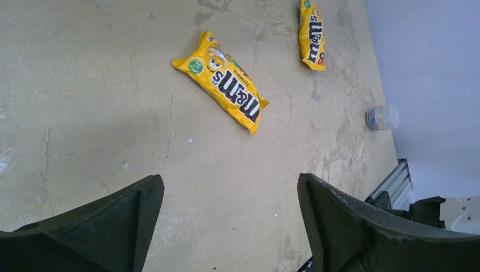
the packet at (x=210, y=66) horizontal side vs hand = left
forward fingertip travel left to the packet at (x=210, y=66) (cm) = 15.8
